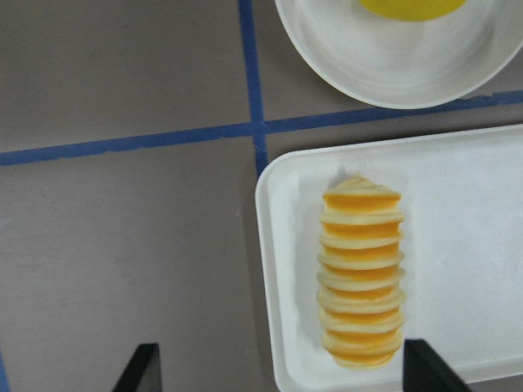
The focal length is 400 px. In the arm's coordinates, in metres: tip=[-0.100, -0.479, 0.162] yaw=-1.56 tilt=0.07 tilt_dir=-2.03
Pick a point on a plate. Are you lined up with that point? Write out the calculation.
Plate: at (457, 180)
Spot straight below the gripper: (252, 248)
Offset right in the image ≈ 0.167 m
Offset up in the image ≈ 0.051 m
Image right, in the arm's axes = (cos(yaw), sin(yaw)) = (cos(-1.56), sin(-1.56)) = (0.011, -1.000)
Image up, in the arm's axes = (-sin(yaw), cos(yaw)) = (1.000, 0.011)
Move = offset right × image right + offset up × image up = 0.167 × (0.011, -1.000) + 0.051 × (1.000, 0.011) = (0.053, -0.166) m
Goal = tip + move = (-0.100, -0.479) + (0.053, -0.166) = (-0.047, -0.645) m
Distance to move = √(0.053² + (-0.166)²) = 0.174 m
Lined up (within 0.02 m)? 0.174 ≥ 0.02, so no
